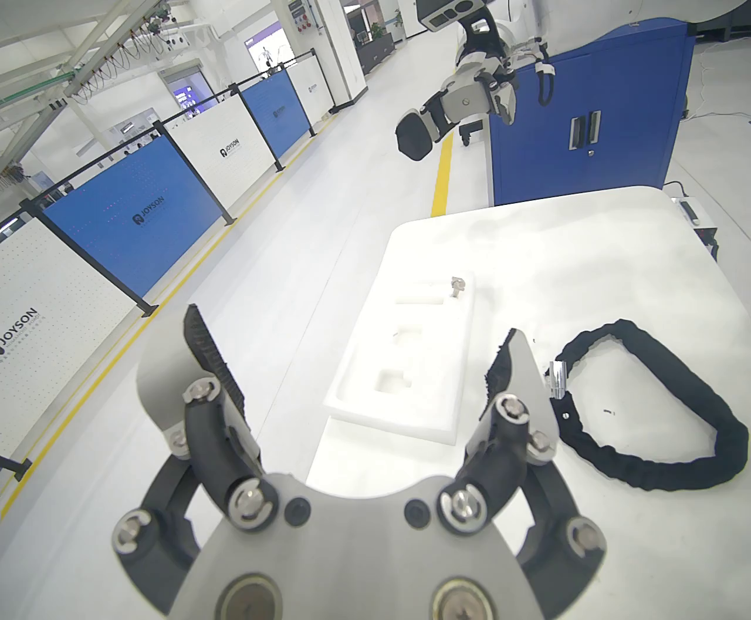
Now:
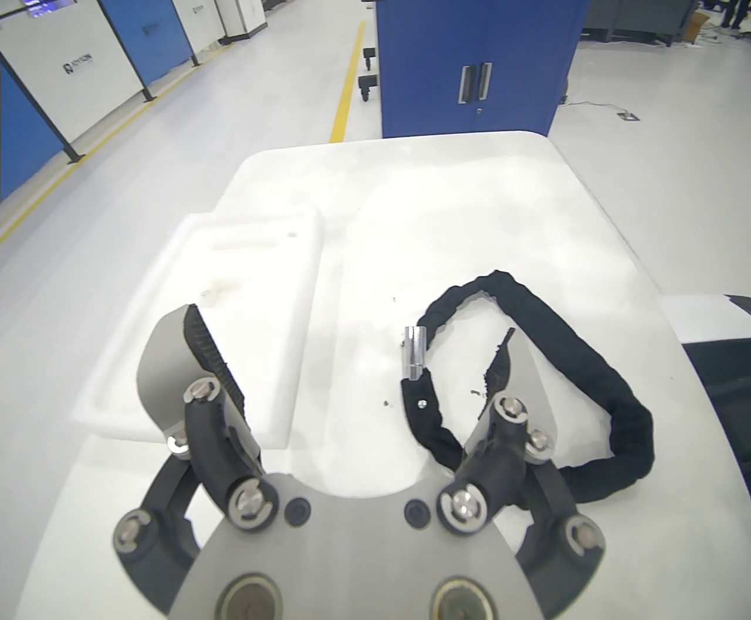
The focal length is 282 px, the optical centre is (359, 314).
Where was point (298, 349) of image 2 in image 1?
[466, 374]
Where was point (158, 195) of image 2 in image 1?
[295, 247]
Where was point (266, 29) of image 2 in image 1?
[367, 93]
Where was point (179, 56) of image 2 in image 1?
[300, 130]
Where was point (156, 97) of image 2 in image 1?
[285, 167]
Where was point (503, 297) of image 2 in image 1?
[627, 340]
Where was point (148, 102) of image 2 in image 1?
[279, 172]
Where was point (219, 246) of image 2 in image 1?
[396, 301]
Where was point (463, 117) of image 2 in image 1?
[576, 162]
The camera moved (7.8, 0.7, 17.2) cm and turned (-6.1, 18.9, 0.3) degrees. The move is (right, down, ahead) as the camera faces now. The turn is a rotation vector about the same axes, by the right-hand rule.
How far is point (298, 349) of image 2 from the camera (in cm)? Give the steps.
In image 1: (466, 374)
Lens distortion: small
Without the rotation = (466, 374) rotated by (6.1, -18.9, -0.3) degrees = (368, 340)
Disparity in x = 368 - 298 = 70 px
Pixels from centre = 368 - 359 = 9 px
Depth = (focal length * move right - pixels from centre * move ahead) / disparity = (282 * 7.8 - 9 * 17.2) / 70 = (2199.6 - 154.8) / 70 = 2044.8 / 70 = 29.2 cm
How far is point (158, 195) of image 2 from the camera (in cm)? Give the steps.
In image 1: (295, 247)
Lens distortion: too large to triangulate
Depth by eye ~ 179.4 cm
